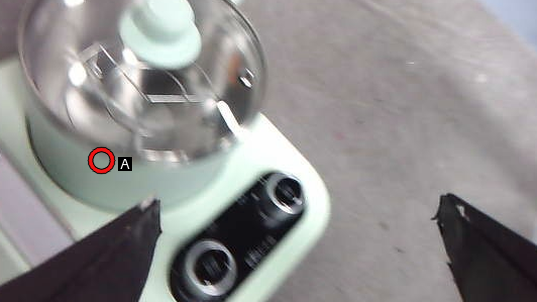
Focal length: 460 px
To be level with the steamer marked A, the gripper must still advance 13.2cm.
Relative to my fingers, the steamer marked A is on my left.
